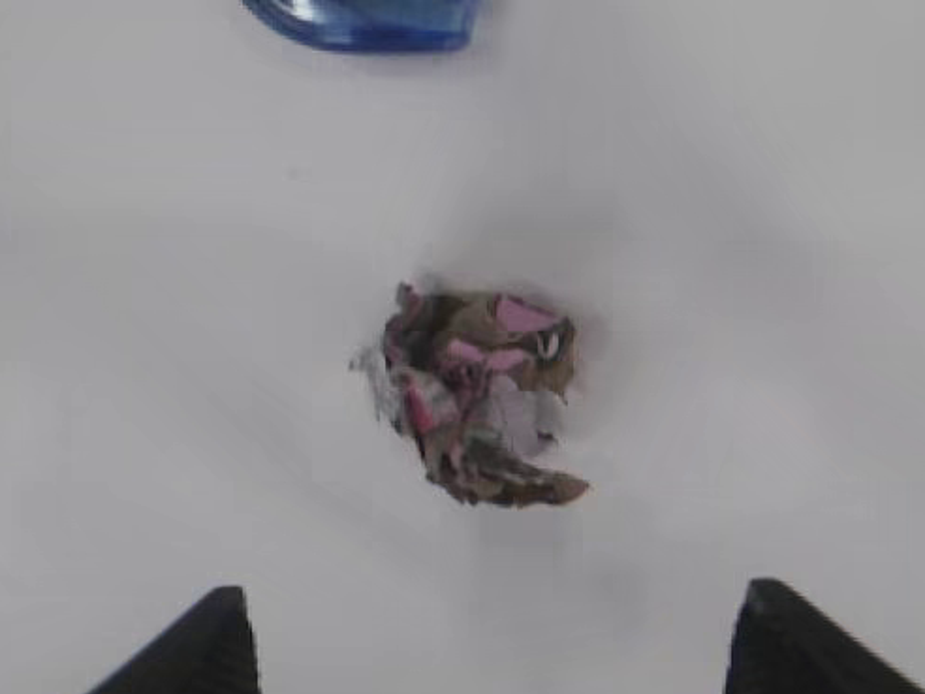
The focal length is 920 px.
Query: how far till the fingertips are even with the small paper scrap @ <461, 367>
[centimeters] Roughly is fine. Digits only.
Result: 5
